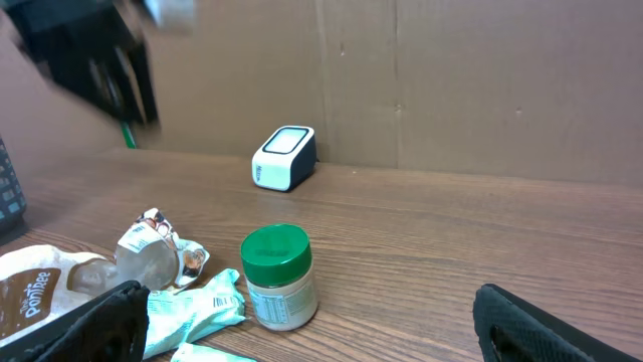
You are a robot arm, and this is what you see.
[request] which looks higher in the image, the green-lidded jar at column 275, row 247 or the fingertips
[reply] the green-lidded jar at column 275, row 247
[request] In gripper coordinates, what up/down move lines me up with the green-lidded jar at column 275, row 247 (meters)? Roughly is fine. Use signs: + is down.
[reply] 0.11
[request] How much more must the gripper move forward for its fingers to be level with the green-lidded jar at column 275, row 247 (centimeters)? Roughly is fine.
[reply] 18
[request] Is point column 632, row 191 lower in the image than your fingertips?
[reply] no
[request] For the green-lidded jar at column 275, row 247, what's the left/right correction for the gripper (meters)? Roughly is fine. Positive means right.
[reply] -0.04
